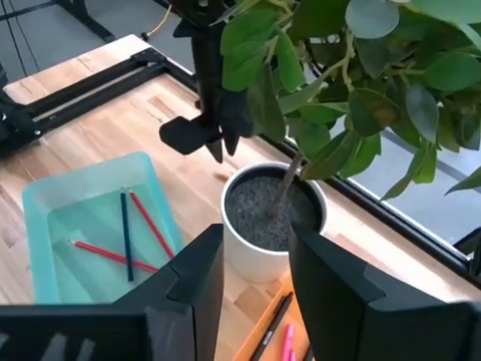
Say the move that gets the fingers lined up with the orange tray seen at (267,313). Give it in inches. Count right and down as positive. -> (1.5, 10.2)
How much should the hand move in the plane normal to the approach direction to point right at the pink pen seen at (287,342) in inches? Count right and down as positive. -> (2.5, 11.4)
Is the gripper going to be short of the pink pen seen at (287,342) even after moving 6.2 inches in the direction it points? -> Yes.
find the forward offset of the orange tray seen at (267,313) from the fingertips along the gripper's pointing direction
Give it in inches. -> 9.6
